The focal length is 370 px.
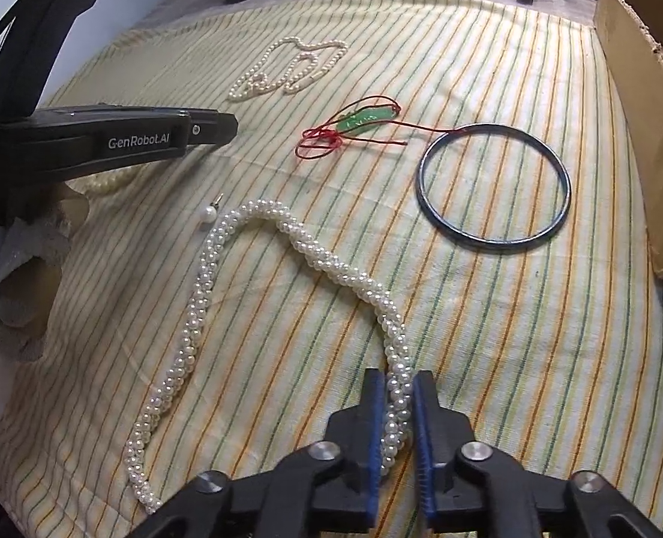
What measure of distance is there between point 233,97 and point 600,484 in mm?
271

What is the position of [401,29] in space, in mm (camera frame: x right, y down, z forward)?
(44, -177, 227)

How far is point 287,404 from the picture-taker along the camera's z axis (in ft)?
0.418

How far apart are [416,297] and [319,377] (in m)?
0.046

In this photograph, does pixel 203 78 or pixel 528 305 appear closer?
pixel 528 305

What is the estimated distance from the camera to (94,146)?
0.333ft

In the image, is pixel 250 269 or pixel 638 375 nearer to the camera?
pixel 638 375

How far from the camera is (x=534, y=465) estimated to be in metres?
0.096

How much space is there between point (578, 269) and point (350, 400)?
0.101m

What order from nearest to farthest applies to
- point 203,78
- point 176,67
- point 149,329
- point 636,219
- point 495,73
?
point 636,219
point 149,329
point 495,73
point 203,78
point 176,67

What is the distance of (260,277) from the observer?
0.154m

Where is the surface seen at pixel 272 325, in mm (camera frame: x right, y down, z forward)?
(-23, 22, 143)

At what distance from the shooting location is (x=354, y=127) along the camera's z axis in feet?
0.593

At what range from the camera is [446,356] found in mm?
121

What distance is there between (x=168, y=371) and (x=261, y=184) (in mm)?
98

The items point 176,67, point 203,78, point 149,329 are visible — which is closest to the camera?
point 149,329

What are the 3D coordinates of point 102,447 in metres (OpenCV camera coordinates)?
(-0.116, 0.083, 0.139)

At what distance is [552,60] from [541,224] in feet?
0.469

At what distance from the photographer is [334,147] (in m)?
0.178

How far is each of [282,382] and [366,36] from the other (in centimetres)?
23.7

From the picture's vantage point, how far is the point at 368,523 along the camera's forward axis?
63 millimetres

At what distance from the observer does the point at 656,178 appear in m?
0.107
